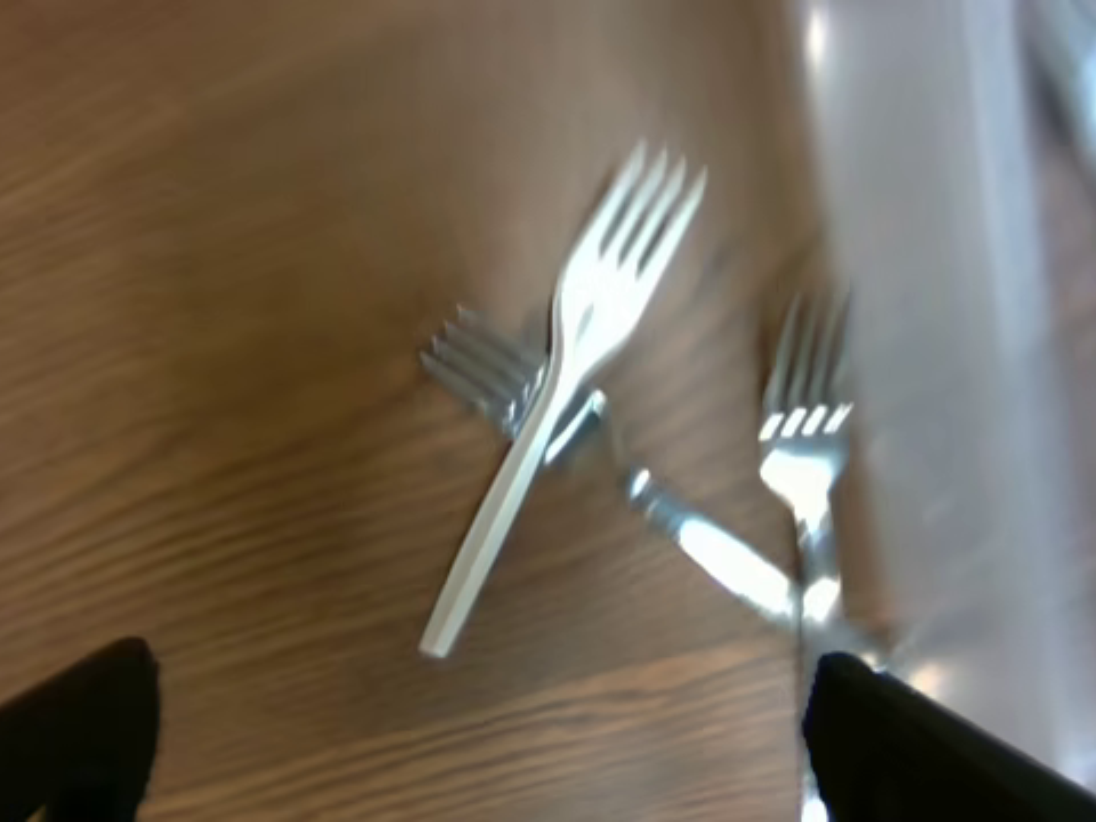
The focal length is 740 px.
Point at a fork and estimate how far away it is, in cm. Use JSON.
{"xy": [633, 231], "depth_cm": 22.2}
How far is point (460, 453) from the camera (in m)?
0.237
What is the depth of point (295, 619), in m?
0.250
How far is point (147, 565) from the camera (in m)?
0.249
